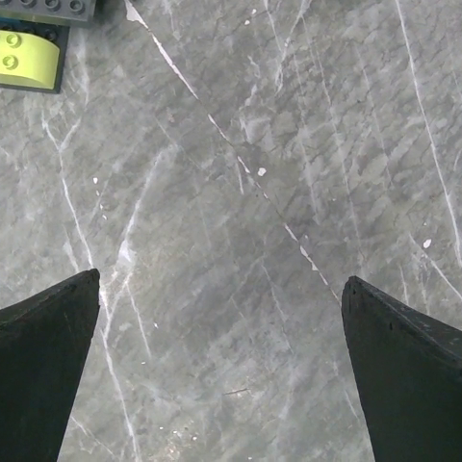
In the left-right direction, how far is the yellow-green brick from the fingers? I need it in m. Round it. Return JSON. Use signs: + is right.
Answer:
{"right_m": -0.15}
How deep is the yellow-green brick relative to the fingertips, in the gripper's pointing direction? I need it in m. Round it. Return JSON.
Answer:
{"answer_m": 0.20}
